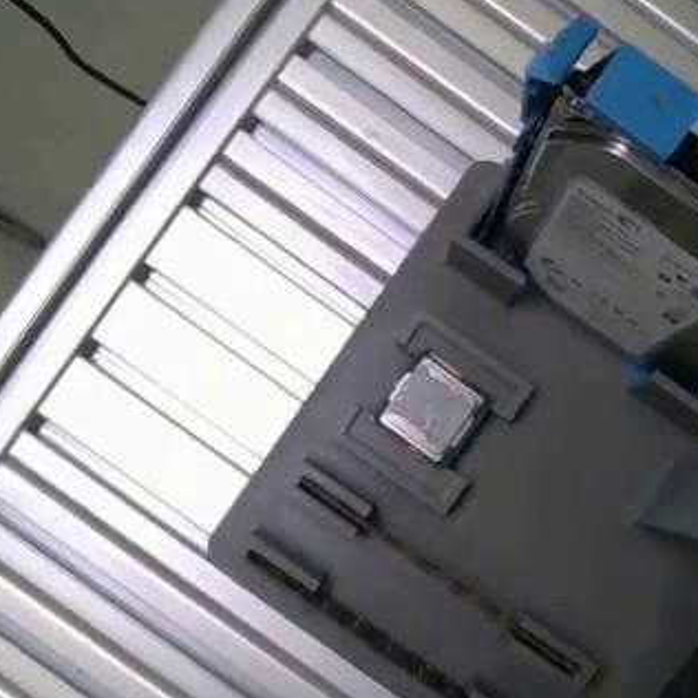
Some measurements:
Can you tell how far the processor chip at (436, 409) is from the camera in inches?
14 in
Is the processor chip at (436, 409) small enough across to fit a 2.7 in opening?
yep
